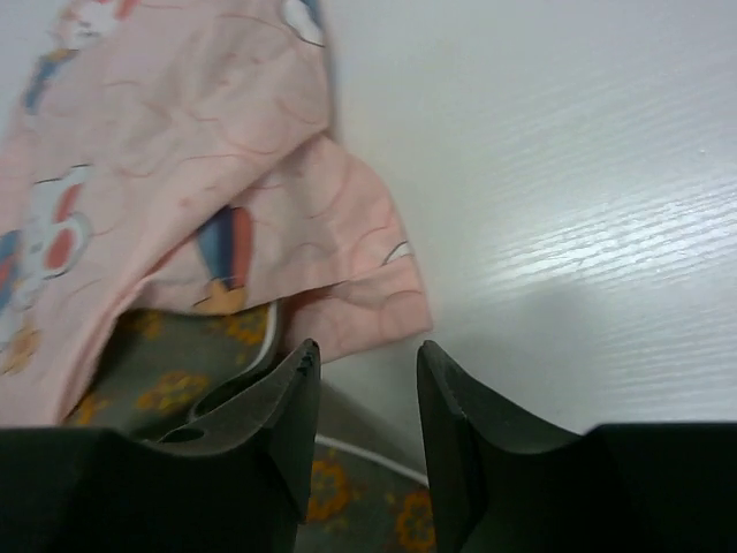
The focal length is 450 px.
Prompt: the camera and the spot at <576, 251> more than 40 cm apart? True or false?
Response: False.

